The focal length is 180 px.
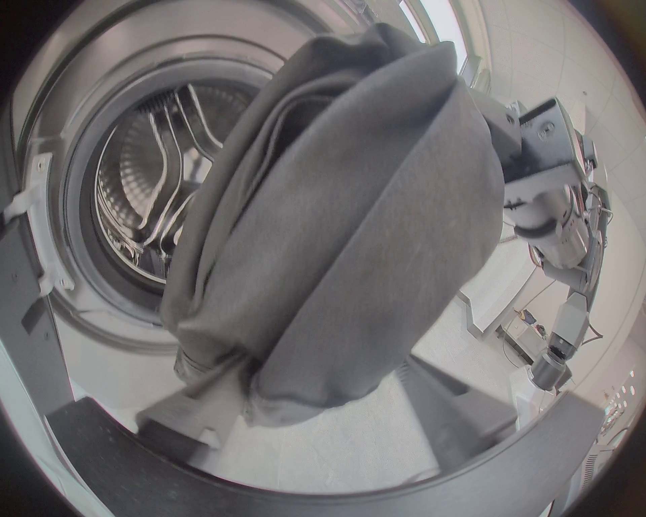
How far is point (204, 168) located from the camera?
0.318 metres

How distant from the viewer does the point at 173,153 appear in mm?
255

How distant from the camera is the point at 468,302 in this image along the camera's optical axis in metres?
1.876

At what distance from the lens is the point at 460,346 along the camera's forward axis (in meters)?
1.038

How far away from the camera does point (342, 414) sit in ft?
1.447

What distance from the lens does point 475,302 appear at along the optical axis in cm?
164.7

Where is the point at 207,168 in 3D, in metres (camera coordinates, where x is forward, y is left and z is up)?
(0.323, 0.257, 0.202)

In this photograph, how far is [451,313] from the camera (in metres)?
1.493

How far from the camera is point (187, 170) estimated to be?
0.296 meters

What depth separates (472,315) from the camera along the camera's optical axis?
4.808 feet
